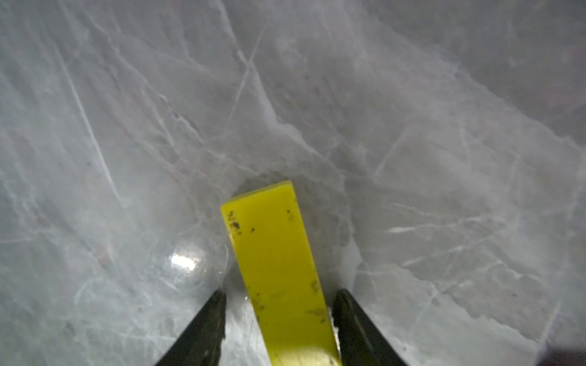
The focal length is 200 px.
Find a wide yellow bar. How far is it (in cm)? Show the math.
Pixel: (261, 215)
Endpoints: (247, 291), (316, 272)
Apparent size = √((316 - 247)² + (291 - 272)²) = 72 px
Actual size ≈ 2.7 cm
Distance = focal length × actual size / apparent size = 200 × 2.7 / 72 = 7.5 cm
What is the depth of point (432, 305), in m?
0.093
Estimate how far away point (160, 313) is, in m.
0.096
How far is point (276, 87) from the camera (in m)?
0.082
